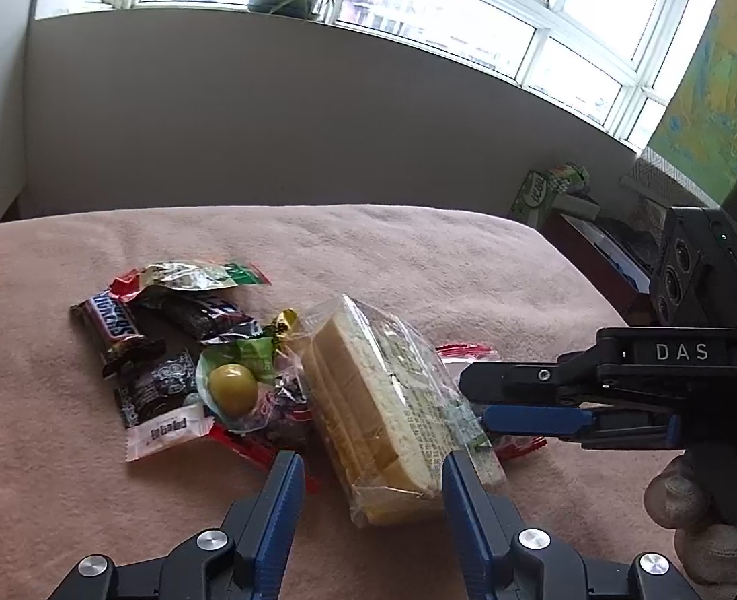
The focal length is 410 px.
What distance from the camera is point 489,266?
15.96 inches

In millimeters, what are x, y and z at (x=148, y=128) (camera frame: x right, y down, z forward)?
(-382, -313, 613)

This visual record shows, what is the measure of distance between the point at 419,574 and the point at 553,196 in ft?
3.02

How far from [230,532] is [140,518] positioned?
0.10 metres

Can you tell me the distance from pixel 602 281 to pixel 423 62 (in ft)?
1.88

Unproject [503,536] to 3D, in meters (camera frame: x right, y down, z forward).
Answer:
(0.027, 0.046, 0.069)

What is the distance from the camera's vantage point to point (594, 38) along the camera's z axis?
4.782ft

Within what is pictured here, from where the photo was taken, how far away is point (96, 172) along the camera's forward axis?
2.025ft

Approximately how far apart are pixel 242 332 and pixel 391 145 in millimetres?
681

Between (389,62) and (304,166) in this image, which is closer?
(389,62)

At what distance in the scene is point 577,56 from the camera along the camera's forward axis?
5.064 feet

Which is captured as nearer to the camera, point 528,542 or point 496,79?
point 528,542

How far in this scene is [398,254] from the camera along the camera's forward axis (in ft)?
1.21

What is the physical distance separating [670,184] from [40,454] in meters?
1.62

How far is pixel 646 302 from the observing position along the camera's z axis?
751 mm

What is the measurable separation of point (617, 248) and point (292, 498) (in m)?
1.05

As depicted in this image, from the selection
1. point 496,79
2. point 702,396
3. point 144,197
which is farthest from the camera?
point 496,79

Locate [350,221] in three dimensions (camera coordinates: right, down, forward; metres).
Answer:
(-0.017, -0.074, 0.387)

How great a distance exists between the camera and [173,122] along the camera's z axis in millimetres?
625

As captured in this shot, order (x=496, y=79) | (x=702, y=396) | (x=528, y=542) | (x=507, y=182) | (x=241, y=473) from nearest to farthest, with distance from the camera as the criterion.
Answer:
(x=528, y=542), (x=702, y=396), (x=241, y=473), (x=496, y=79), (x=507, y=182)

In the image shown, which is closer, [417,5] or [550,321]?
[550,321]

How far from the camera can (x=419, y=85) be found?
2.414 feet

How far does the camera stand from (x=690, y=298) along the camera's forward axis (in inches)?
6.13
